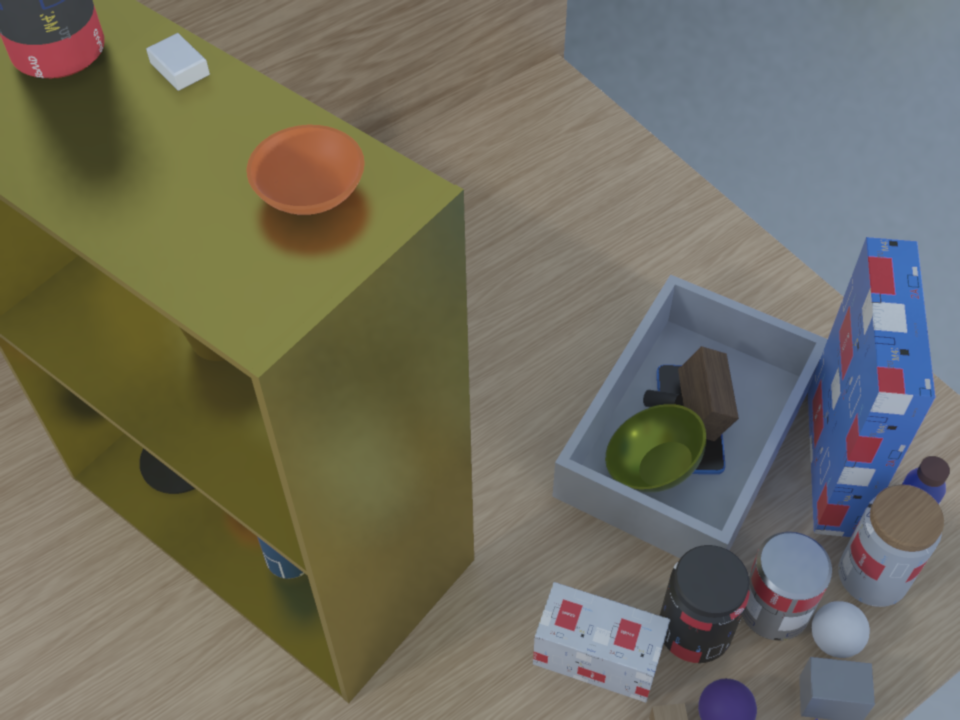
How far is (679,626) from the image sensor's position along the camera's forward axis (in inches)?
47.15

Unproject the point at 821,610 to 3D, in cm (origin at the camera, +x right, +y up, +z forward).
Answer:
(34.9, -25.6, 123.9)

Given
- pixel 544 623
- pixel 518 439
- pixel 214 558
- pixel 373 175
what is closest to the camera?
pixel 373 175

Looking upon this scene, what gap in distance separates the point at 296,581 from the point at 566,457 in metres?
0.32

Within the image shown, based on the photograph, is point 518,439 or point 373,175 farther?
point 518,439

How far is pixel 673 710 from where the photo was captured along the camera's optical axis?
1190 mm

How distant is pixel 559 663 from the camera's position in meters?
1.23

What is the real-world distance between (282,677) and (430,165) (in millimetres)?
742

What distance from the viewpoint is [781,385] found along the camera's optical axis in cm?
144.8

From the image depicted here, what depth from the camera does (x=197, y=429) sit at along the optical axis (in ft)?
3.53

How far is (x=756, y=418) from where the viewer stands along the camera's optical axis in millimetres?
1421

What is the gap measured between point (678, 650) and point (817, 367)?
38.1 centimetres

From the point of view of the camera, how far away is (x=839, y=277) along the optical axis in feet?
7.79

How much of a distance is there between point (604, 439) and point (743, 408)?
0.563 ft

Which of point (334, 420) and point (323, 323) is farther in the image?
point (334, 420)

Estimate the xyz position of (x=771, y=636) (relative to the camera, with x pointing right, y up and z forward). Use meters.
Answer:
(0.302, -0.286, 1.254)

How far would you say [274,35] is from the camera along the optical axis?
4.730ft
